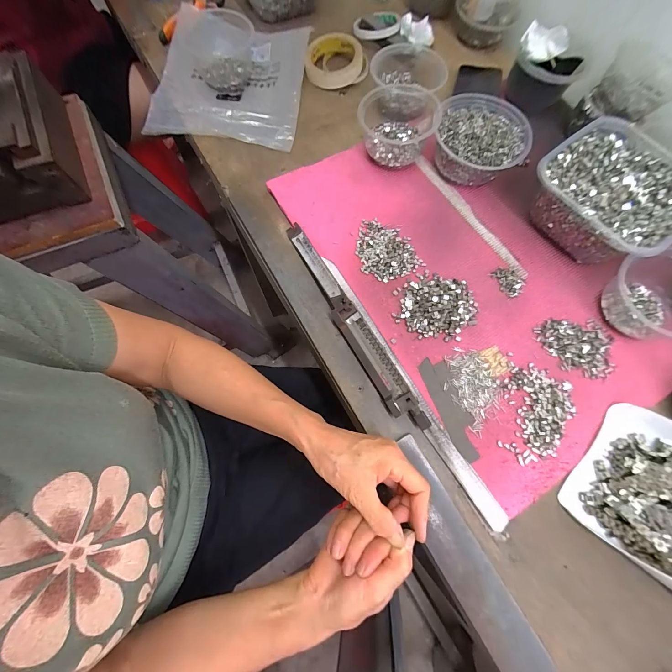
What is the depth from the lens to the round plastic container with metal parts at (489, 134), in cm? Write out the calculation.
Opposite edges: (435, 139), (533, 139)
Physical span across the view ≈ 14.3 cm
Apparent span = 533 − 435 = 98 px
Focal length ≈ 310 px
Depth = focal length × physical span / apparent span = 310 × 14.3 / 98 = 45.2 cm
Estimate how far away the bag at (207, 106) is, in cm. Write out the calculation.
Opposite edges: (151, 96), (297, 119)
Physical span across the view ≈ 25.0 cm
Apparent span = √((297 − 151)² + (119 − 96)²) = 148 px
Depth = focal length × physical span / apparent span = 310 × 25.0 / 148 = 52.4 cm
